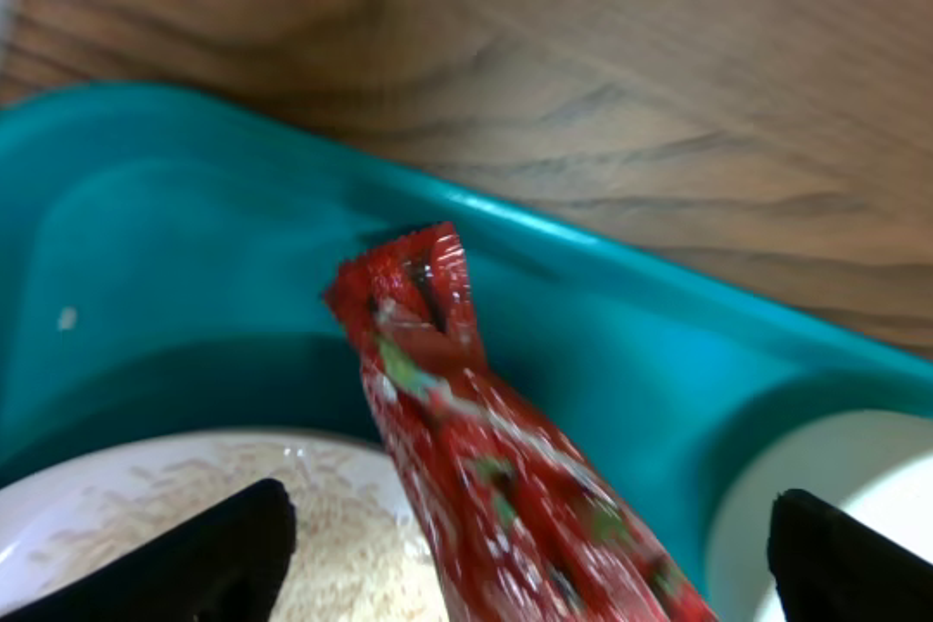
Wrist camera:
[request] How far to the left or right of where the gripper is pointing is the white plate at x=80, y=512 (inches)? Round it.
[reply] The left/right gap between the gripper fingers and the white plate at x=80, y=512 measures 4 inches left.
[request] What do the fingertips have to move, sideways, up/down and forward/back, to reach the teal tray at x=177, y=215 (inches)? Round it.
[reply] The three-part move needed to put the fingertips on the teal tray is 3 inches left, 1 inch up and 2 inches forward.
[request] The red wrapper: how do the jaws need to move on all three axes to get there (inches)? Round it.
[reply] The gripper-frame move from the fingertips to the red wrapper is 0 inches right, 1 inch down and 1 inch forward.
